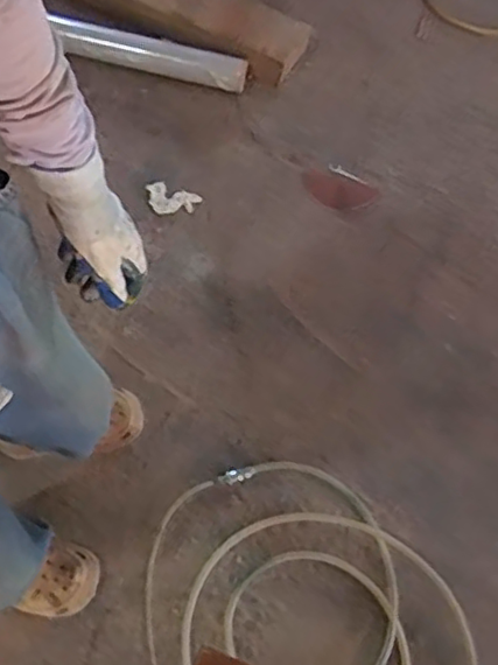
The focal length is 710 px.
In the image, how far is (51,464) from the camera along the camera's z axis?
1.25m

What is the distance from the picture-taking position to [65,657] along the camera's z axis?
1.15 metres

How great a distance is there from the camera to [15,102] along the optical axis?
0.46 metres

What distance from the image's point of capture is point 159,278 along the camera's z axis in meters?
1.40

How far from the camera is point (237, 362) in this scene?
135.2 cm

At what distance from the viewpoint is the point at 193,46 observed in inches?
59.03

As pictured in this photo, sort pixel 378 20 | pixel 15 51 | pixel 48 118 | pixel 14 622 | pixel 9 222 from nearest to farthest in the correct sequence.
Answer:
pixel 15 51, pixel 48 118, pixel 9 222, pixel 14 622, pixel 378 20

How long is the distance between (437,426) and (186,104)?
2.750ft

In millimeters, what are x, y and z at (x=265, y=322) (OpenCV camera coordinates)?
(31, -20, 1389)

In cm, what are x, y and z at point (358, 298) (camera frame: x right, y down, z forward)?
(21.7, -6.9, 141.6)

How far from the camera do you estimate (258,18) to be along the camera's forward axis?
1.51 m

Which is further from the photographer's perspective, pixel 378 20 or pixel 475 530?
pixel 378 20

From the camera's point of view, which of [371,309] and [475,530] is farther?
[371,309]

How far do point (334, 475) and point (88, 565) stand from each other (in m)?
0.46

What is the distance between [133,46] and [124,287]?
1.05 metres

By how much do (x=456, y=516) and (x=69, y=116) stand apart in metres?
1.05

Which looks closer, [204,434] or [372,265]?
[204,434]

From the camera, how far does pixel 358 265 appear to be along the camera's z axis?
1.43m

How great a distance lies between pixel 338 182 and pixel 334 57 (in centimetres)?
31.2

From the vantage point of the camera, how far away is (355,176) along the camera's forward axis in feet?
4.90

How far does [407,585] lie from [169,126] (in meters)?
1.01

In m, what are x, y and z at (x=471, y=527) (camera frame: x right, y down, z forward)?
(0.392, 0.344, 1.272)

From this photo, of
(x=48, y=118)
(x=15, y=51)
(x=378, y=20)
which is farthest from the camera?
(x=378, y=20)
